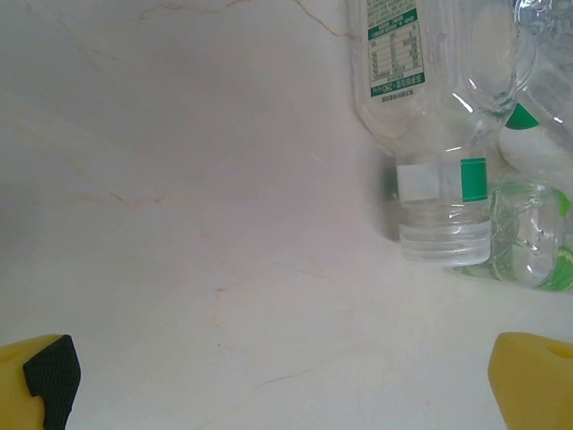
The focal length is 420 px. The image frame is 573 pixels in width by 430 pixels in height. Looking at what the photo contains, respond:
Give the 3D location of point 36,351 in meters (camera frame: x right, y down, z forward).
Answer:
(-0.049, 0.027, 0.081)

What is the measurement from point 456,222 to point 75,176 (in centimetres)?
15.3

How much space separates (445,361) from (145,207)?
0.20m

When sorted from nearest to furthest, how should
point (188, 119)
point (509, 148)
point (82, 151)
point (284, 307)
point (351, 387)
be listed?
point (82, 151), point (188, 119), point (284, 307), point (351, 387), point (509, 148)

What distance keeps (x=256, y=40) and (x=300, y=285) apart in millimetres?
105

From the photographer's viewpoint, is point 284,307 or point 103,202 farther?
point 284,307

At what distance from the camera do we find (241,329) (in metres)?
0.16

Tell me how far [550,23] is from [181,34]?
8.60 inches

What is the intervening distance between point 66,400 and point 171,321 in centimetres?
5.7

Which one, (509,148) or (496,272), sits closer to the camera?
(496,272)

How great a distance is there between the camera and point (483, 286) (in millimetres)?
270

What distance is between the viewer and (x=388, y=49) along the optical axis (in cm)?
17.8

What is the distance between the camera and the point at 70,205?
0.13 m

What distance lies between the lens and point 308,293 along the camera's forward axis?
184mm

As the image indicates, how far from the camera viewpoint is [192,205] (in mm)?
152

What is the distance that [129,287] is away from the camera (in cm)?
13.9

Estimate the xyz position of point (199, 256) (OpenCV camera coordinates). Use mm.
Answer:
(-32, 15, 154)

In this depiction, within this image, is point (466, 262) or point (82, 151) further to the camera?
point (466, 262)

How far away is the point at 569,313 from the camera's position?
0.35 meters

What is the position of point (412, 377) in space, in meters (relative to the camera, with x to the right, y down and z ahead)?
(0.068, 0.087, 0.227)

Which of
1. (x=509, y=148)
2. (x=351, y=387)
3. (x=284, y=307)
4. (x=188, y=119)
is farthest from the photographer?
(x=509, y=148)

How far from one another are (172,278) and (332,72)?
0.12 meters

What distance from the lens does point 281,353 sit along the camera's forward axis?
0.18 metres
